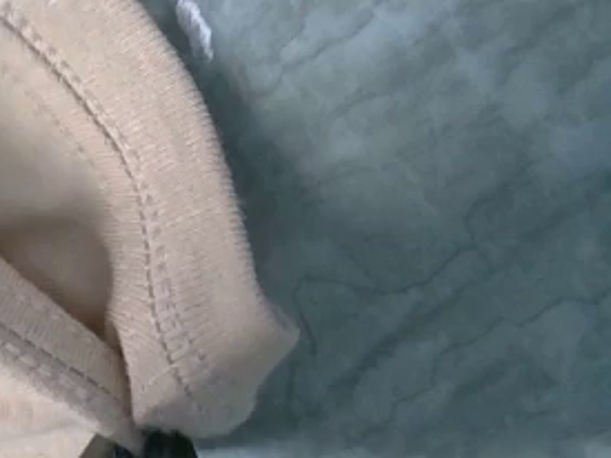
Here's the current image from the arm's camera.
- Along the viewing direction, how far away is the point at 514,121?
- approximately 12.1 cm
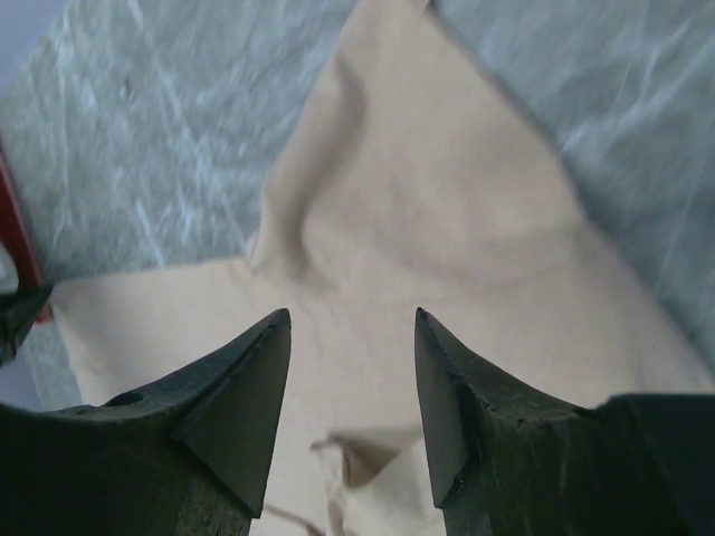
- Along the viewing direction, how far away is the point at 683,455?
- approximately 3.1 cm
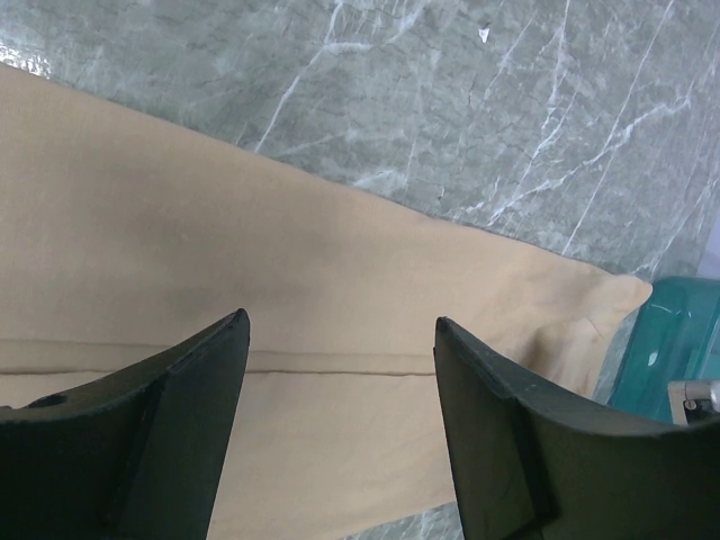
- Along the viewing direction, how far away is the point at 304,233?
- approximately 23.4 cm
